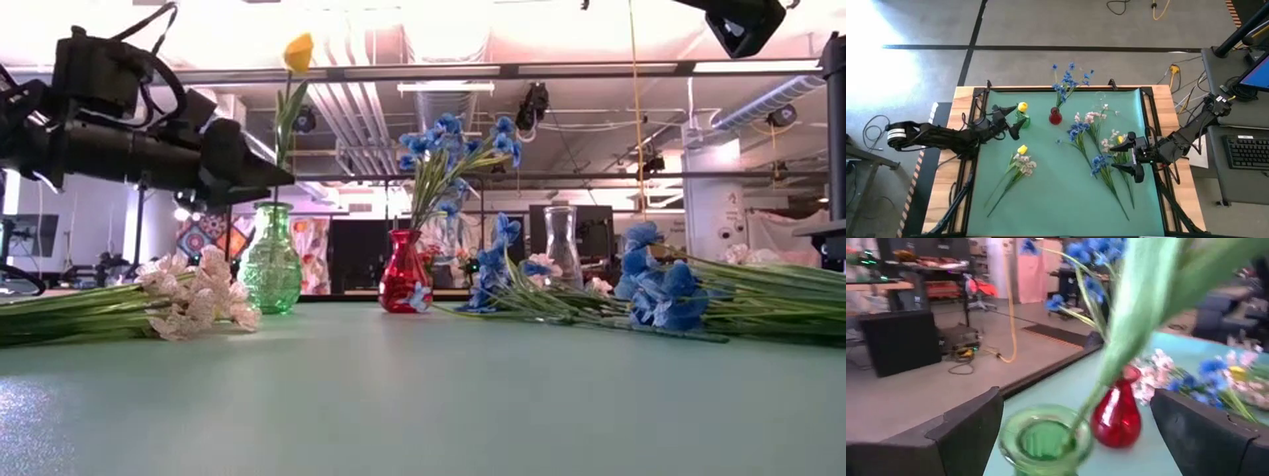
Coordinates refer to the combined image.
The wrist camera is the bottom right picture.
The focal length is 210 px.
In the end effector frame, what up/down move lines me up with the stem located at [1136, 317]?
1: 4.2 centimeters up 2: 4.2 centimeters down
1
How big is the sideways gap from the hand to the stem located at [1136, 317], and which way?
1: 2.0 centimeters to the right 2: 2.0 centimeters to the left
1
